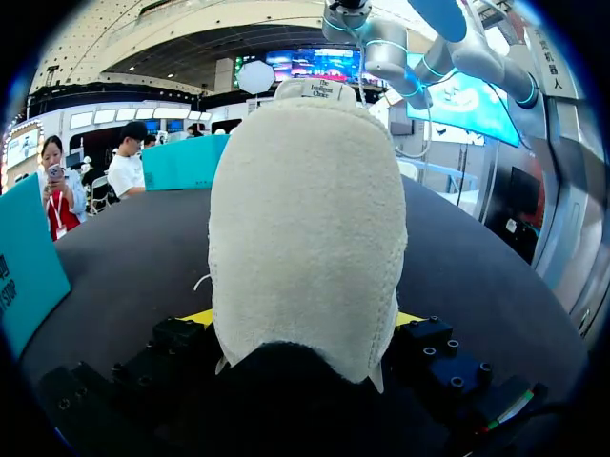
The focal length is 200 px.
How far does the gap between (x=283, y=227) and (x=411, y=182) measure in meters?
0.785

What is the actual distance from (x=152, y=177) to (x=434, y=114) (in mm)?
1819

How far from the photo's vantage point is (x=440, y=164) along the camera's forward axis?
10.983ft

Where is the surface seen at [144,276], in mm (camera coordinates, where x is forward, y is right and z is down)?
(156, -162, 44)

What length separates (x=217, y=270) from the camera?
6.1 cm

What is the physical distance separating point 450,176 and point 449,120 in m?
1.650

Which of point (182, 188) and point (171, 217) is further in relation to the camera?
point (182, 188)

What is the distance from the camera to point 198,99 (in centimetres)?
581.8

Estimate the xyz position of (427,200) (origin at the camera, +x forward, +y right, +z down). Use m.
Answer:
(0.458, 0.329, -0.087)

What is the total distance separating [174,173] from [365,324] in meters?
0.587

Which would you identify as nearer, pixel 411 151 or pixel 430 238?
pixel 430 238

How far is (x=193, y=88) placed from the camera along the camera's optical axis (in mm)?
5559

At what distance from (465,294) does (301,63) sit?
6.915 m

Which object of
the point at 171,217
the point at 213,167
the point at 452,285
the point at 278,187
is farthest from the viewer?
the point at 213,167

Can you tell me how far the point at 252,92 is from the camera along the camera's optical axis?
413.2 cm

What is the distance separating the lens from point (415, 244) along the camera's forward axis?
0.239 m

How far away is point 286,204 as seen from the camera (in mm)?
53

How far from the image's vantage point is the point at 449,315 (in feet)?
0.414

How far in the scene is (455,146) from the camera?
2808 millimetres

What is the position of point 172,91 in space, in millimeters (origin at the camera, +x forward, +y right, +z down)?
(4834, -4824, -5208)

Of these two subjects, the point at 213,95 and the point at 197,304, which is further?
the point at 213,95

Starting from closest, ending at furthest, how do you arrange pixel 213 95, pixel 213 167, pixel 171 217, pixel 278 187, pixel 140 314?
pixel 278 187
pixel 140 314
pixel 171 217
pixel 213 167
pixel 213 95

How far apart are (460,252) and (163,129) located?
7.734 metres
